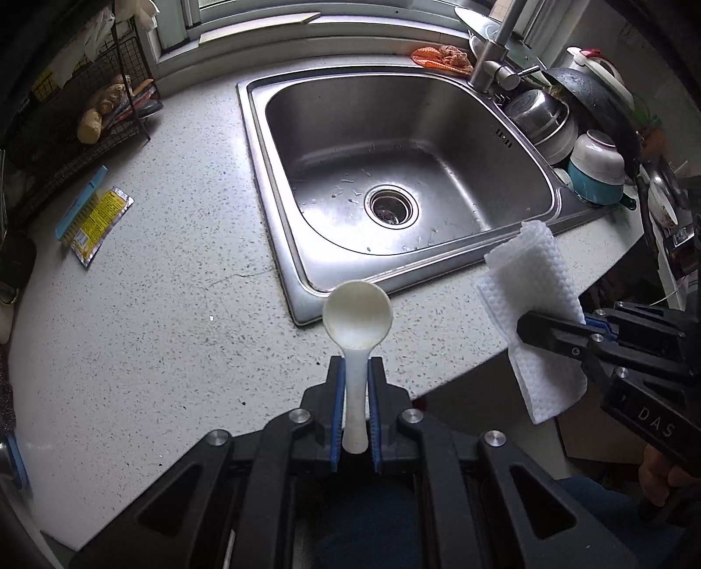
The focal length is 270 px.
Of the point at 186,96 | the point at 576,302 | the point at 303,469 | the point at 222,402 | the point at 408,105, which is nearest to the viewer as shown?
the point at 303,469

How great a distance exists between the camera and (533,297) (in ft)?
0.375

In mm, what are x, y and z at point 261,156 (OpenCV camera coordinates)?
(-98, -146, 245)

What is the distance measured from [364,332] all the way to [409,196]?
0.447 metres

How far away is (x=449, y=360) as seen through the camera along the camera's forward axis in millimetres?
203

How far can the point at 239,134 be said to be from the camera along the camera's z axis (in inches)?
10.19

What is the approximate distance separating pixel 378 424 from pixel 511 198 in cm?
47.2

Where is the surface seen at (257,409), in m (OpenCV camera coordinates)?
(-0.072, 0.087, 0.177)

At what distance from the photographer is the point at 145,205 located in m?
0.218

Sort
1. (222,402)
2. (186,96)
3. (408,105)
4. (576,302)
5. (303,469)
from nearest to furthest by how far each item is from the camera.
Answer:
(303,469), (576,302), (222,402), (186,96), (408,105)

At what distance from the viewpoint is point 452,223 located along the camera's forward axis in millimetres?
482

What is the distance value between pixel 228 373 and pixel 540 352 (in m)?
0.210

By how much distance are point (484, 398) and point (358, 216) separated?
89.0 cm

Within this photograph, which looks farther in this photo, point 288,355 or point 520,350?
point 288,355

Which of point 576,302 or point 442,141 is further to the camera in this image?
point 442,141

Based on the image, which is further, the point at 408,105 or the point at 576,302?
the point at 408,105

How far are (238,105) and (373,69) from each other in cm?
24.1

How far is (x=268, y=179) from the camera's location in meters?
0.236

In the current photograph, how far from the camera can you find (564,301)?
0.342ft

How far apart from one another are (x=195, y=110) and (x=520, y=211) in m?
0.550

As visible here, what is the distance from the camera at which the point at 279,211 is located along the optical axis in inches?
8.91

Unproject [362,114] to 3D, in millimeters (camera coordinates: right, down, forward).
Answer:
(17, -336, 420)

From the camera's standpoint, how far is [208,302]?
197 millimetres
